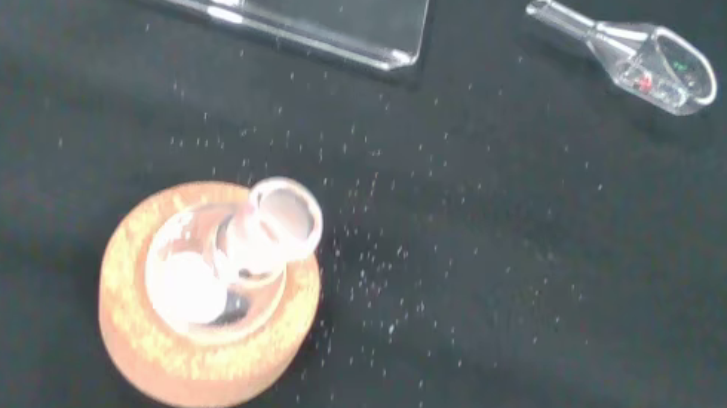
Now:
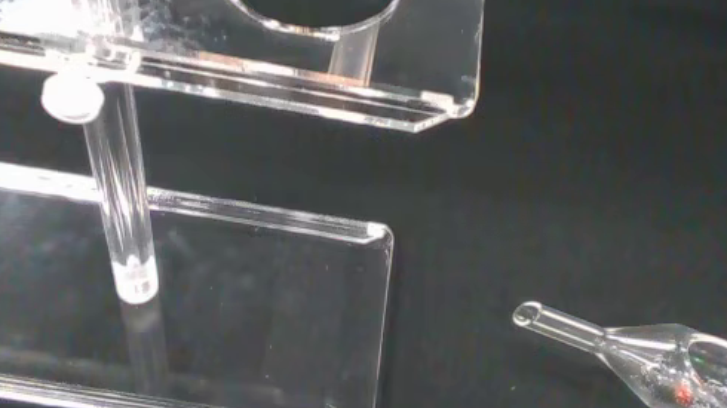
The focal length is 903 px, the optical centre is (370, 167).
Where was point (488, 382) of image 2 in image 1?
[503, 51]
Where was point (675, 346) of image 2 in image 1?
[647, 37]
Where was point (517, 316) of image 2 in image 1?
[530, 6]
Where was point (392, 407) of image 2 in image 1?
[430, 53]
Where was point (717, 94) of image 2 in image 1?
out of view
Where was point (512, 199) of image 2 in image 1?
out of view
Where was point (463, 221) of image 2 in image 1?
out of view
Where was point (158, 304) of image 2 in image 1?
out of view
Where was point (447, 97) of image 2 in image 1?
out of view
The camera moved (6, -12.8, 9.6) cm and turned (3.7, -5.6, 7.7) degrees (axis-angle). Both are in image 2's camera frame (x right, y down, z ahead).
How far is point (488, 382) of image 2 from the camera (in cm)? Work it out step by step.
In image 1: (503, 51)
Lens distortion: small
Without the rotation = (503, 51) rotated by (-3.7, 5.6, -7.7) degrees = (580, 85)
Disparity in y = 85 - 382 = -297 px
Pixels from centre = 85 - 167 = -82 px
Depth = (focal length × move down - pixels from centre × move ahead) / disparity = (903 × (-12.8) - (-82) × 9.6) / (-297) = (-11558.4 - (-787.2)) / (-297) = -10771.2 / (-297) = 36.3 cm
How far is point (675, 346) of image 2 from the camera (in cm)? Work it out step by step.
In image 1: (647, 37)
Lens distortion: small
Without the rotation = (647, 37) rotated by (-3.7, 5.6, -7.7) degrees = (727, 50)
Disparity in y = 50 - 346 = -296 px
Pixels from centre = 50 - 167 = -117 px
Depth = (focal length × move down - pixels from centre × move ahead) / disparity = (903 × (-12.8) - (-117) × 9.6) / (-296) = (-11558.4 - (-1123.2)) / (-296) = -10435.2 / (-296) = 35.3 cm
